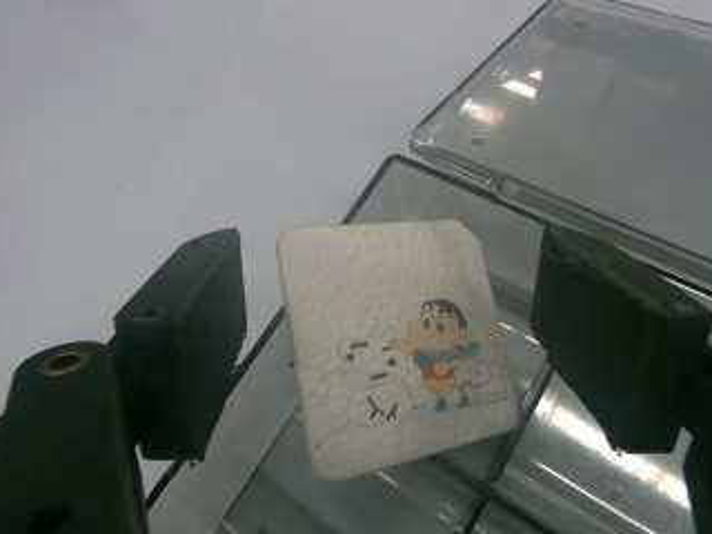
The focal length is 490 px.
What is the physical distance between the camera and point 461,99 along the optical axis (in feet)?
0.623

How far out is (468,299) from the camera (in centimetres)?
12.6

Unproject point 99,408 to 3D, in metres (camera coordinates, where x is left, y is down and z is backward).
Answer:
(0.031, 0.017, -0.058)

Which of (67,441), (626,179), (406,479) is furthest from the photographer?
(626,179)

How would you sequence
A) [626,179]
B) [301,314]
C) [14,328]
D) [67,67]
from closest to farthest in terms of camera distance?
[301,314], [626,179], [14,328], [67,67]

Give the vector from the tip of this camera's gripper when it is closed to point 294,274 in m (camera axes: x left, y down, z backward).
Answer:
(0.023, -0.005, -0.001)

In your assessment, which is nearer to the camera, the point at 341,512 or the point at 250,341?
the point at 341,512

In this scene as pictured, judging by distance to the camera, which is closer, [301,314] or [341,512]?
[301,314]

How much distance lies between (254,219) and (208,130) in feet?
0.178

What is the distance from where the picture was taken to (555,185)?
16.7cm

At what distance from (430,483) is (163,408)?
9.3 centimetres

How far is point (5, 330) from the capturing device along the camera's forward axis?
0.187m

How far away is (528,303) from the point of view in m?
0.152

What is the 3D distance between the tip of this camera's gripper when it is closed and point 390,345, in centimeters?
1.3

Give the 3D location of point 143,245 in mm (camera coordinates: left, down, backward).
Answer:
(84, -8, -191)

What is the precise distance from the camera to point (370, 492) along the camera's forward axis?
0.454 ft

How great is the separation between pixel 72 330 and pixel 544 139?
18.9cm

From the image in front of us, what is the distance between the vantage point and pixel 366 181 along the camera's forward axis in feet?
0.601

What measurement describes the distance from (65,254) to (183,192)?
54 mm

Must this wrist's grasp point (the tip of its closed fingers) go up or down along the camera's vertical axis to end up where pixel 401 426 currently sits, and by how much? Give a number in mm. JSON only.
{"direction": "down", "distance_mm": 30}

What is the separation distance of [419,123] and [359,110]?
0.027 m

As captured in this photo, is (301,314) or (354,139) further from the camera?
(354,139)

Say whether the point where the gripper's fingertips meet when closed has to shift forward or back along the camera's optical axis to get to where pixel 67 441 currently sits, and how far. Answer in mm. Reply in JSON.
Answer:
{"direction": "back", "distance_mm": 59}

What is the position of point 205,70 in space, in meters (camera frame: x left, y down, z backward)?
(0.071, -0.093, -0.227)

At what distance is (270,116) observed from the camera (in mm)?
206

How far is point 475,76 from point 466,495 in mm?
152

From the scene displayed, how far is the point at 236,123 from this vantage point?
0.208 metres
